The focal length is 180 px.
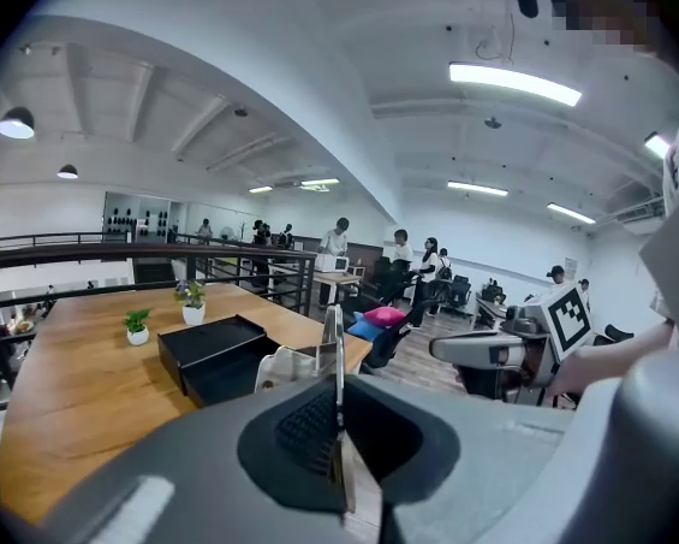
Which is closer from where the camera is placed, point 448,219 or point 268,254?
point 268,254

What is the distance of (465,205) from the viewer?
3.76 metres

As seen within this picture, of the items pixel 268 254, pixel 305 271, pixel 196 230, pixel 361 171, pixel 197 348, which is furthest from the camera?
pixel 196 230

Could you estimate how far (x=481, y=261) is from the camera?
365.2 cm

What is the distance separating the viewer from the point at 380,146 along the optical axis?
2.85 m

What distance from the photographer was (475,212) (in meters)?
3.67

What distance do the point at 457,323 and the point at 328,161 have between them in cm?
382.3

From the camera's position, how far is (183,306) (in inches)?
19.29

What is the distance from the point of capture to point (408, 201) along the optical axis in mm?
4413

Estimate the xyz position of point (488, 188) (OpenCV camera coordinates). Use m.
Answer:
(2.771, -1.608, 2.702)

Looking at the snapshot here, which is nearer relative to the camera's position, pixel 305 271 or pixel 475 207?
pixel 305 271

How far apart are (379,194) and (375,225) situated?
5.481ft

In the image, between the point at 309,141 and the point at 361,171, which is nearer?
the point at 309,141

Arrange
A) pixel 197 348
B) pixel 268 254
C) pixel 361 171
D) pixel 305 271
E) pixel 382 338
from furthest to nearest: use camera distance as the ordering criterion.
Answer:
pixel 361 171 > pixel 305 271 > pixel 268 254 > pixel 382 338 > pixel 197 348

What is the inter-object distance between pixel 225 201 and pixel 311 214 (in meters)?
2.87

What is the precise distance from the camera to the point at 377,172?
2981 millimetres

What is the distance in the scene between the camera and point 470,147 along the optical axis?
2498 millimetres

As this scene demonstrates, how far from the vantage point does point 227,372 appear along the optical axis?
1.079ft

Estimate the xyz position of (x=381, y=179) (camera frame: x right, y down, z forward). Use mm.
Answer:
(781, -1730, 3189)

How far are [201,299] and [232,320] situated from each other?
0.18 meters

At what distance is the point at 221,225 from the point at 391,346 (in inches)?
238.74

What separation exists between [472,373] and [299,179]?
5.69 meters

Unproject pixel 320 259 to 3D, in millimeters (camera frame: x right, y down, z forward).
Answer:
(-258, -171, 2434)
